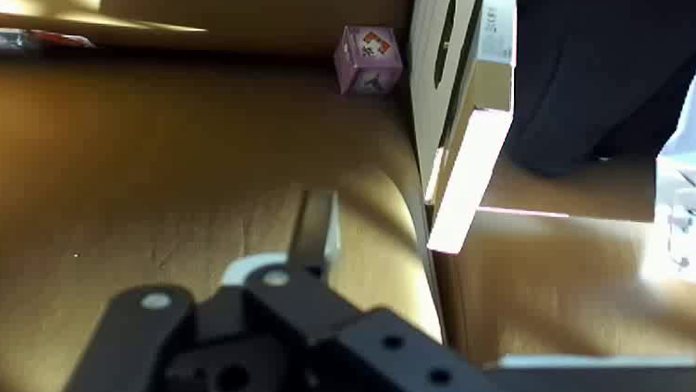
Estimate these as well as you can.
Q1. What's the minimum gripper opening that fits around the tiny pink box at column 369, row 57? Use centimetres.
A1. 8.4

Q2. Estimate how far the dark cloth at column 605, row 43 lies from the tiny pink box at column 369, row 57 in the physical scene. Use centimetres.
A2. 28.5

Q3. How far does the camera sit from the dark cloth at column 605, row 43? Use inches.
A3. 24.8

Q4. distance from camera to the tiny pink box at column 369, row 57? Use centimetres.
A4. 80.3

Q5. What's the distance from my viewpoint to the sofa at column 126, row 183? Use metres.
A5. 0.668

